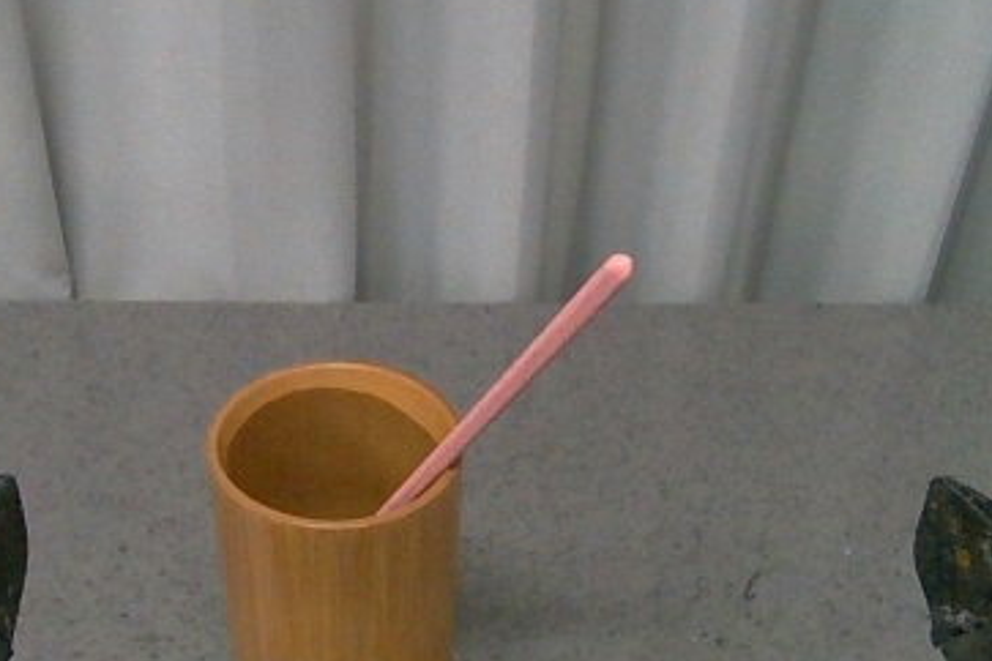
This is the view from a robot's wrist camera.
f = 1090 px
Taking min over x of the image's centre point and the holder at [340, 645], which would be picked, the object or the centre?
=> the object
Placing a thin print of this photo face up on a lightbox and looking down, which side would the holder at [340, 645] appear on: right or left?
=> left
